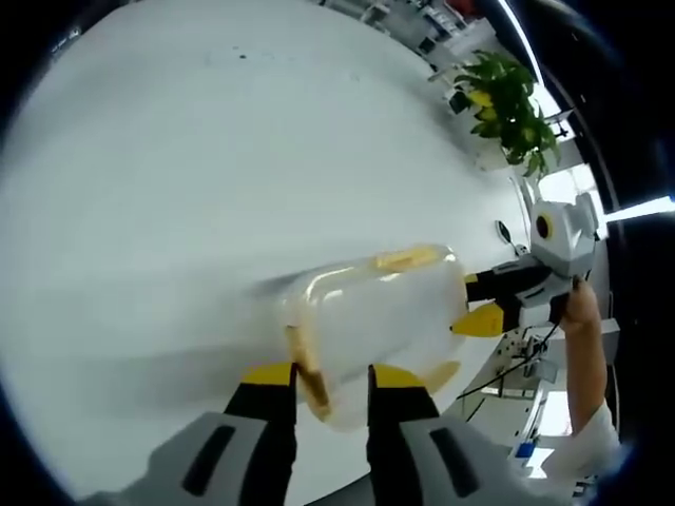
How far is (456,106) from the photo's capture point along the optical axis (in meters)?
0.543

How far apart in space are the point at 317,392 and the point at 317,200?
17.1 cm

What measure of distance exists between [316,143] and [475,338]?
43.0cm

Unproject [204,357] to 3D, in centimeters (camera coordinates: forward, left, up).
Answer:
(13.8, 9.9, -7.4)

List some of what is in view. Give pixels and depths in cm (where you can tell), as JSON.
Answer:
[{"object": "clear plastic food container", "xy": [380, 316]}, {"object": "potted plant", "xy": [513, 100]}, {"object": "white desk", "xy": [211, 158], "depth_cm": 16.4}, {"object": "yellow latch", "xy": [309, 374], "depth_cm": 10.3}]

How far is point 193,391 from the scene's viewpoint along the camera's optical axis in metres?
0.126

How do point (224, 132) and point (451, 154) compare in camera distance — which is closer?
point (224, 132)

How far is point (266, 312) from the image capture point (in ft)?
0.562

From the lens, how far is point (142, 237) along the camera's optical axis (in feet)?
0.413

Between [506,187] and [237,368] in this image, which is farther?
[506,187]

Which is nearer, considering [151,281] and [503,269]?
[151,281]

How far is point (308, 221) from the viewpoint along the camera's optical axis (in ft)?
0.674

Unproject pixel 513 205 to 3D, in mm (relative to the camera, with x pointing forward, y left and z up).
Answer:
(793, -876, 275)

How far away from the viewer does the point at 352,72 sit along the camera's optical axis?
305 millimetres

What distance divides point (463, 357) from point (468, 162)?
19.91 inches

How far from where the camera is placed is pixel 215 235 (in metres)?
0.160

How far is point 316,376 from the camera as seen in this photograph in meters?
0.104

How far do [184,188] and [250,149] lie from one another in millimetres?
75
